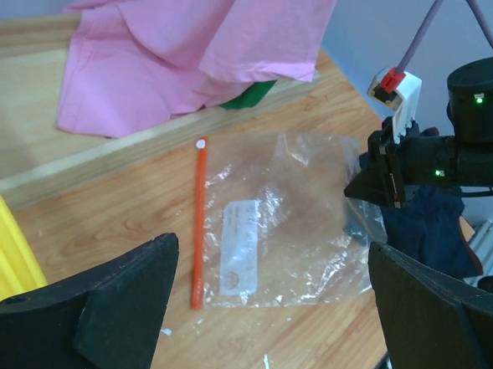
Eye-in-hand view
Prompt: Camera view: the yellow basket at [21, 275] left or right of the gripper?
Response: left

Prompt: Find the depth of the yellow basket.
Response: 0.163 m

